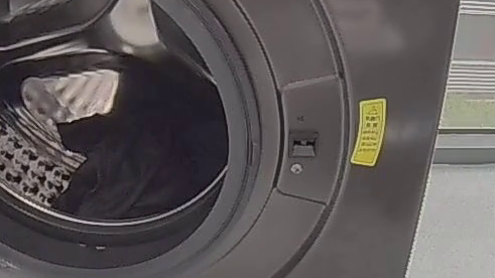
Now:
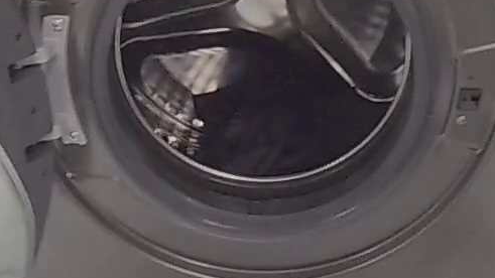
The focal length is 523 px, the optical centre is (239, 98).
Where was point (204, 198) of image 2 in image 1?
[39, 245]
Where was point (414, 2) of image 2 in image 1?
[221, 26]
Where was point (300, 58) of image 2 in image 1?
[178, 82]
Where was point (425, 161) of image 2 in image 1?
[261, 215]
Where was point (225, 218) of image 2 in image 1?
[49, 268]
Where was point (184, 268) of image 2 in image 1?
out of view
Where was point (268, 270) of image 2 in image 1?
out of view
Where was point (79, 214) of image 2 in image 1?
out of view
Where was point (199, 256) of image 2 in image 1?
out of view
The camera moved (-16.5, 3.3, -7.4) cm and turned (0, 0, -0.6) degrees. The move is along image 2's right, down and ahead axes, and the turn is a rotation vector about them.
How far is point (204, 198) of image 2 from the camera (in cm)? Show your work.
Match in image 1: (39, 245)
Lens distortion: too large to triangulate
Depth by eye ≈ 54.8 cm
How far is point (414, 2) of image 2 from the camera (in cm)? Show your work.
Match in image 1: (221, 26)
Lens distortion: too large to triangulate
Depth by eye ≈ 42.8 cm
